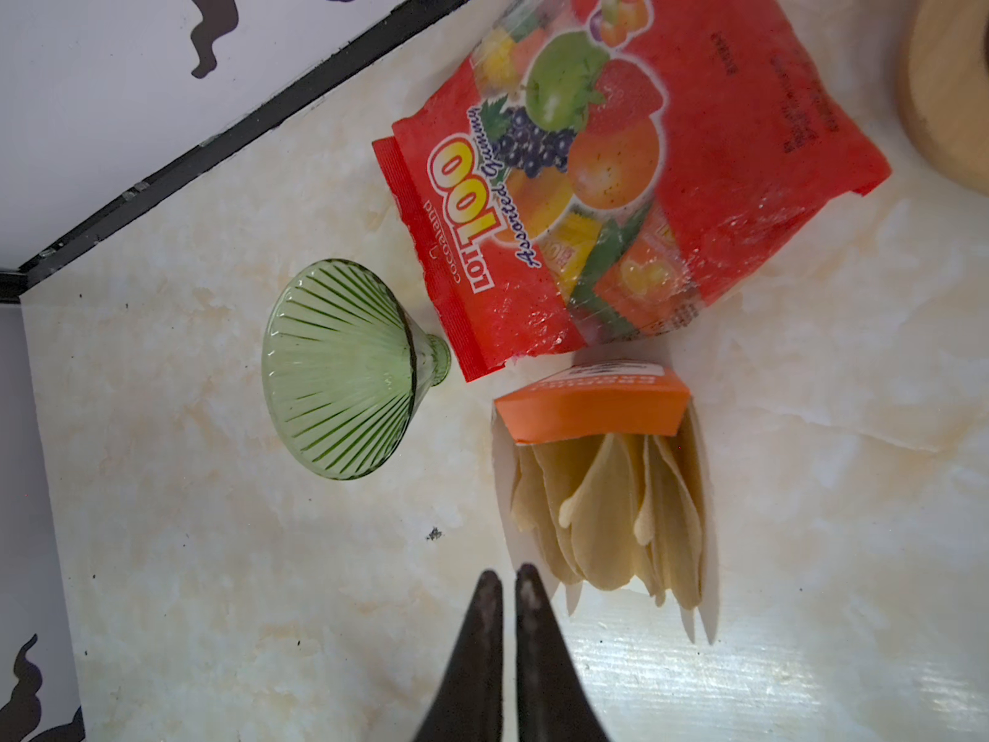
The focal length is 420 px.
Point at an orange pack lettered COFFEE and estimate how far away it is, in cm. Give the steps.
Location: (615, 395)
Opposite edges: (496, 406), (689, 396)
Size in pixels = sqrt((689 - 496)^2 + (406 - 396)^2) = 193 px
True size: about 5.1 cm
Depth = focal length * true size / size in pixels = 420 * 5.1 / 193 = 11.1 cm
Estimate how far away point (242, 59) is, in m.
0.307
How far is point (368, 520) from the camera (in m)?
0.292
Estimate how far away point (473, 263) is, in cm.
19.9
